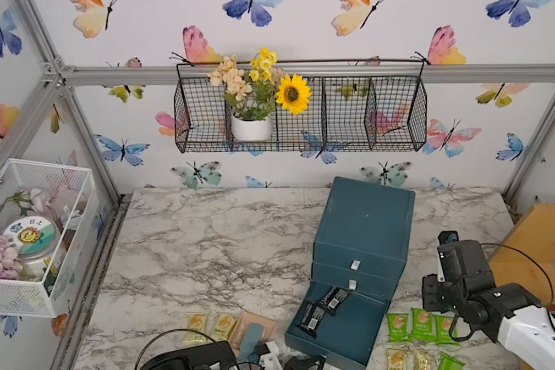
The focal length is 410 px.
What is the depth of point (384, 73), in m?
0.944
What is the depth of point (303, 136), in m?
1.123
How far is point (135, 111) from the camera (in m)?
1.044
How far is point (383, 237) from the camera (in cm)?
84.7
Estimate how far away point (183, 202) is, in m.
1.214
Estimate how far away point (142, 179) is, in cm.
123.2
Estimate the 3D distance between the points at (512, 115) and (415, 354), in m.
0.646
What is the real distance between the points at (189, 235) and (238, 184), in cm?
22.8
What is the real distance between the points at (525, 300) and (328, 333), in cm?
46.3
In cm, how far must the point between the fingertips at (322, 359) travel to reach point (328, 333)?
7.8
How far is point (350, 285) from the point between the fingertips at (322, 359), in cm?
16.9
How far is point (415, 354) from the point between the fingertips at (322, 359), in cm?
20.2
